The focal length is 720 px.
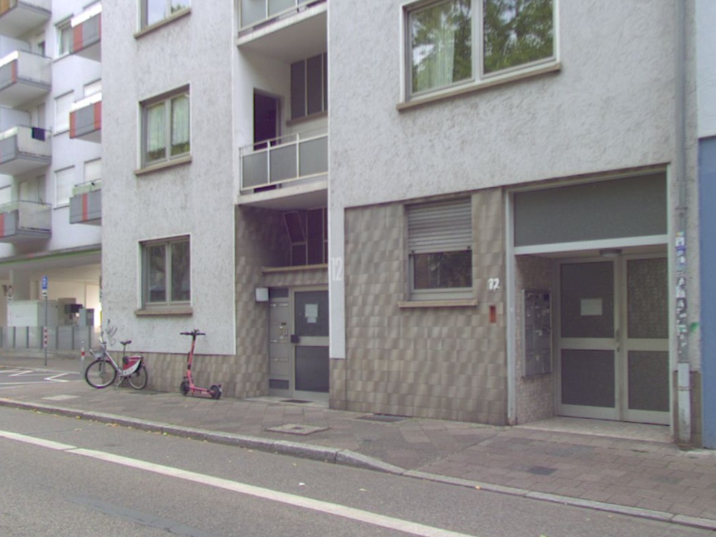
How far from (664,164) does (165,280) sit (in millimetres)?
9604

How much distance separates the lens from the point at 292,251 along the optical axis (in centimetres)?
1398

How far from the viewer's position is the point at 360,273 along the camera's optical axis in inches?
439

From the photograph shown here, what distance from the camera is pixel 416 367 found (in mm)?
10401

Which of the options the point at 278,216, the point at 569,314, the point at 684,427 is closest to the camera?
the point at 684,427

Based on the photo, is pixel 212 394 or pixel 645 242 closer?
pixel 645 242

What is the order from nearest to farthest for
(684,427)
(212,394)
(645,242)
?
(684,427)
(645,242)
(212,394)

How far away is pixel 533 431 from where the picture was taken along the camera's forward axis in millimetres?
9064

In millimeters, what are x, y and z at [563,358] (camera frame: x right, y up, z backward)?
(2928, -1253, -10346)

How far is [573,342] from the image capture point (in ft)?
33.7

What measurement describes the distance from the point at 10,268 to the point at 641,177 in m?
28.0

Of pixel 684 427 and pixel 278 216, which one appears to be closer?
pixel 684 427

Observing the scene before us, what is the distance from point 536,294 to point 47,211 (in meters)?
23.3

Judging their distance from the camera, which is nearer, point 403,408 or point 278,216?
point 403,408

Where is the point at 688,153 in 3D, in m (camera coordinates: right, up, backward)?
(3.62, 1.21, -8.15)

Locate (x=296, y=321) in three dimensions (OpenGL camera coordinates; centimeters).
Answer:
(-112, -94, -1299)

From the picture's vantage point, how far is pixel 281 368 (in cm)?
1322

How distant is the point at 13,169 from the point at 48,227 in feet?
9.21

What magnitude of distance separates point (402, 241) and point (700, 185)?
4046mm

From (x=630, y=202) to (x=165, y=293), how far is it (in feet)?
30.2

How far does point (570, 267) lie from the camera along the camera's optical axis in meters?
10.6

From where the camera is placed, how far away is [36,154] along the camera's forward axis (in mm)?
27606

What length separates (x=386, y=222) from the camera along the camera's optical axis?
10899mm
